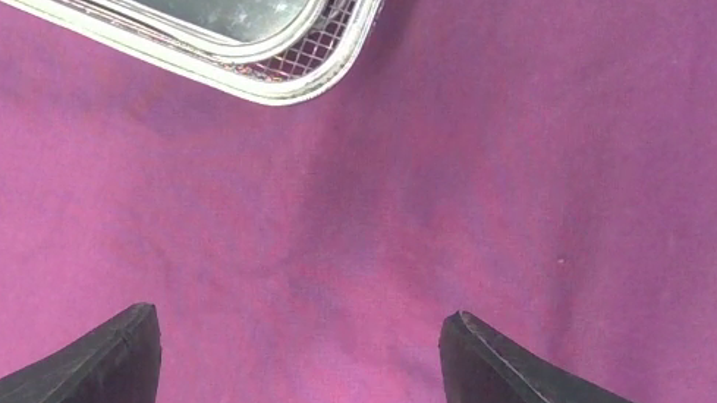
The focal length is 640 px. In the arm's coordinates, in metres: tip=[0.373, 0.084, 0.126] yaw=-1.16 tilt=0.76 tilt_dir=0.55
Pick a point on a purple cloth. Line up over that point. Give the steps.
Purple cloth: pixel (613, 160)
Going straight down, the gripper lands at: (337, 260)
Gap right in the image ≈ 0.104 m
Gap up in the image ≈ 0.040 m
Image right, in the arm's axes = (cos(yaw), sin(yaw)) = (cos(-1.16), sin(-1.16)) = (0.399, -0.917)
Image up, in the arm's axes = (-sin(yaw), cos(yaw)) = (0.917, 0.399)
Move = gap right × image right + gap up × image up = 0.104 × (0.399, -0.917) + 0.040 × (0.917, 0.399) = (0.078, -0.079) m
Goal = tip + move = (0.373, 0.084) + (0.078, -0.079) = (0.451, 0.005) m
Length of the move = √(0.078² + (-0.079)²) = 0.111 m
Already lined up (within 0.02 m)? 0.111 ≥ 0.02, so no
